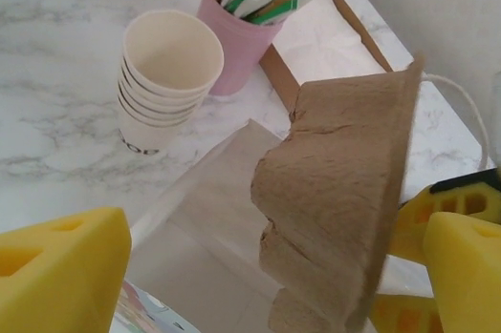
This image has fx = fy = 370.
**Could you work out the full three-part move from my fingertips to the pulp carrier at 337,201? In inches, please.**
0.6 right, then 0.1 up, then 0.3 forward

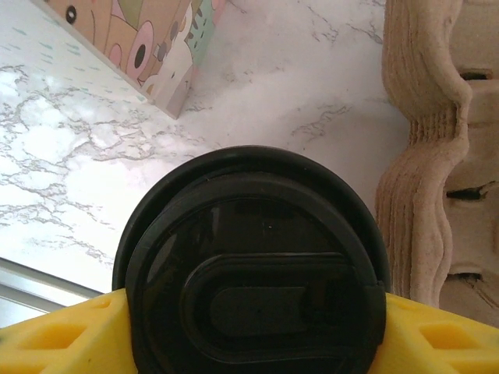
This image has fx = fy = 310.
**Could you work out the full three-part move from my fingertips to the black-lidded coffee cup at 253,257? In inches, please.**
0.0 right, then 0.9 up, then 0.2 back

